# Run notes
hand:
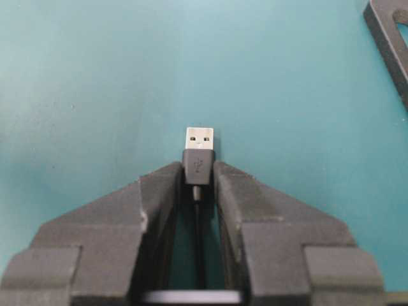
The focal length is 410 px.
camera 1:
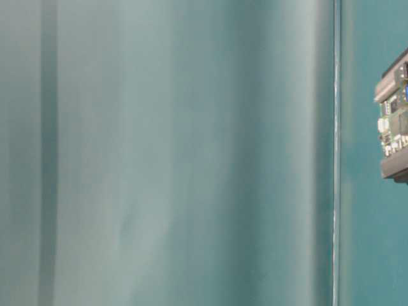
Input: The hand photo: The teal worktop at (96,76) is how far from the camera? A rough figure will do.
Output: Around 18cm.
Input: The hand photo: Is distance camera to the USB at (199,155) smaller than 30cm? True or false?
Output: True.
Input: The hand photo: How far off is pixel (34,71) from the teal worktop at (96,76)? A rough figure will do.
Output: Around 3cm.
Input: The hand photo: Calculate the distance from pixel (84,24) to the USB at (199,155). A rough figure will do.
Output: Around 9cm.
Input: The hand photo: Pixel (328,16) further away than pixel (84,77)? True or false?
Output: True.
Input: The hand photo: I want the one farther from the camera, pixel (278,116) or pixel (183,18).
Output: Pixel (183,18).
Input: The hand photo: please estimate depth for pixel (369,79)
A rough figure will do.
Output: Around 19cm.
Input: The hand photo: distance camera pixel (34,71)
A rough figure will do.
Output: Around 18cm.
